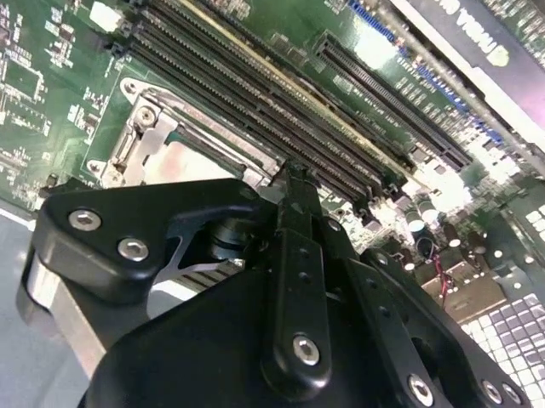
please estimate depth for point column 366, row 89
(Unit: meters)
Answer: 0.140 m, roughly.
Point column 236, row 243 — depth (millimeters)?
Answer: I'd say 109 mm.
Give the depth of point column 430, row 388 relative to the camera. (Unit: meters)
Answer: 0.065 m.
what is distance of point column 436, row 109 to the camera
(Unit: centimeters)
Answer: About 15.1 cm.
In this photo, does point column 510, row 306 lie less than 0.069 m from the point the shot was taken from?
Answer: Nope.
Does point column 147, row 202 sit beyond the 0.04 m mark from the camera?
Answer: Yep.
